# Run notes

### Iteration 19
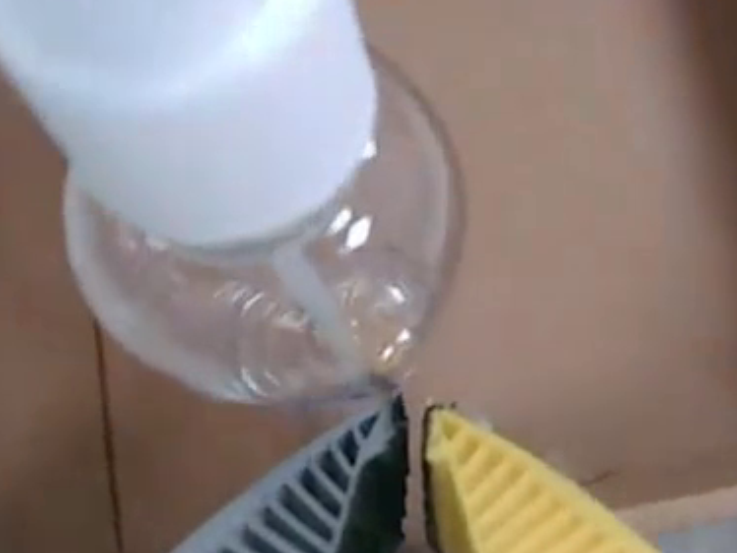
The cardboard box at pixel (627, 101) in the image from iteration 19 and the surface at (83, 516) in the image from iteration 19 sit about 14 centimeters from each other.

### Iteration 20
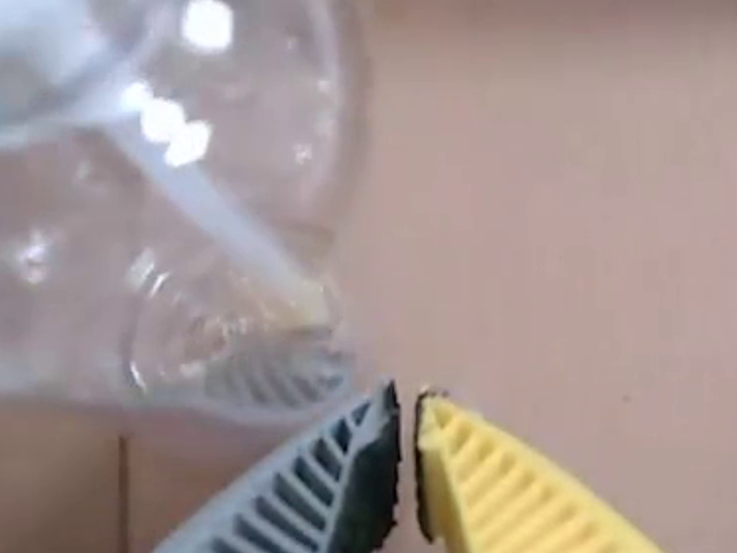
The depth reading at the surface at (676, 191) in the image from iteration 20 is 19 centimeters.
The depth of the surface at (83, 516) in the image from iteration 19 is 17 centimeters.
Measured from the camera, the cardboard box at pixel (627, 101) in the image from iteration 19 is 20 centimeters away.
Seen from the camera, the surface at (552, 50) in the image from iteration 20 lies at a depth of 20 centimeters.
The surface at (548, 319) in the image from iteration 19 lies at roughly 19 centimeters from the camera.
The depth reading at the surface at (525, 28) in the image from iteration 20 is 20 centimeters.
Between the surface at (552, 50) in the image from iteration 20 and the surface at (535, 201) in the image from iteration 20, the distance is 4 centimeters.
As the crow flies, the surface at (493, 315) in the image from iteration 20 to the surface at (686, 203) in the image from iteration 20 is 5 centimeters.
